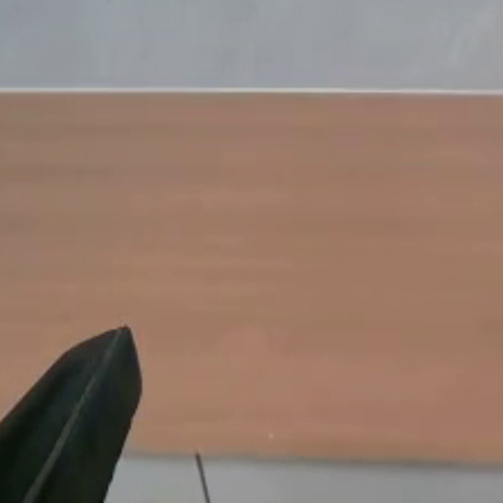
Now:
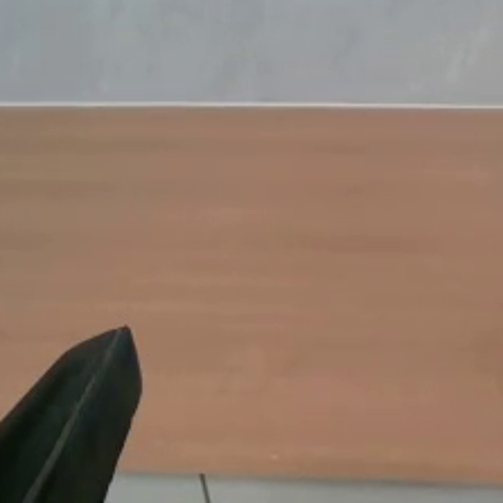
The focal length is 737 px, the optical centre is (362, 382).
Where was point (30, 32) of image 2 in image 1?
[26, 18]
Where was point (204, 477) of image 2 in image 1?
[199, 457]
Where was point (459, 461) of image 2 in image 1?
[461, 441]
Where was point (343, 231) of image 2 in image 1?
[343, 214]
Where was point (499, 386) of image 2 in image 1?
[502, 367]
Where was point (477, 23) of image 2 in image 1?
[477, 8]
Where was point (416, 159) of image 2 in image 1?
[416, 144]
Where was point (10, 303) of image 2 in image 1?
[3, 285]
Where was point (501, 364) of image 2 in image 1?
out of view
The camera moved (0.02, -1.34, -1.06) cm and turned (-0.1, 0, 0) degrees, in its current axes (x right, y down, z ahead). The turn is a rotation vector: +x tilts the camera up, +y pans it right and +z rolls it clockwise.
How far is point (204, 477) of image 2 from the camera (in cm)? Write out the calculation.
In image 1: (199, 457)
Lens distortion: small
Corrected for the turn = (199, 457) rotated by (0.1, 0, 0) degrees = (199, 456)
Parallax in y = 456 - 477 = -21 px
Pixels from centre = 456 - 382 = 74 px
Depth = (focal length * move down - pixels from centre * move ahead) / parallax = (737 * (-1.34) - 74 * (-1.06)) / (-21) = (-987.58 - (-78.44)) / (-21) = -909.14 / (-21) = 43.3 cm
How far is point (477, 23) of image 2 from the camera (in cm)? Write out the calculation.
In image 1: (477, 8)
Lens distortion: small
Corrected for the turn = (477, 8) rotated by (0.1, 0, 0) degrees = (477, 6)
Parallax in y = 6 - 23 = -17 px
Pixels from centre = 6 - 382 = -376 px
Depth = (focal length * move down - pixels from centre * move ahead) / parallax = (737 * (-1.34) - (-376) * (-1.06)) / (-17) = (-987.58 - 398.56) / (-17) = -1386.14 / (-17) = 81.5 cm
